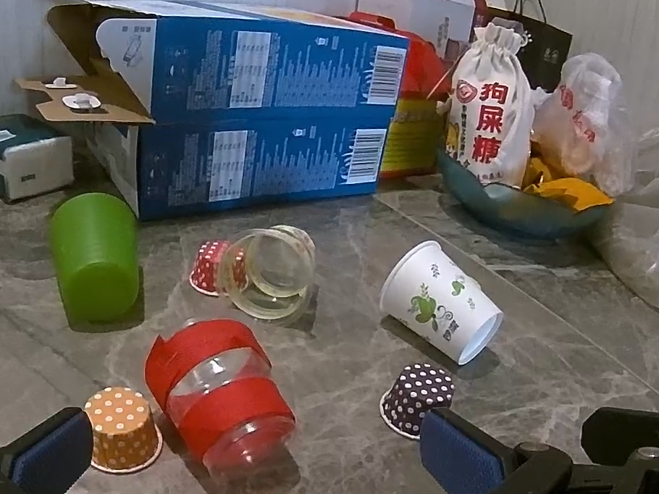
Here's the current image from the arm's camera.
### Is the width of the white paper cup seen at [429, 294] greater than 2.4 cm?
yes

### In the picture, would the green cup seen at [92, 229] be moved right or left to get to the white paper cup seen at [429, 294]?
right

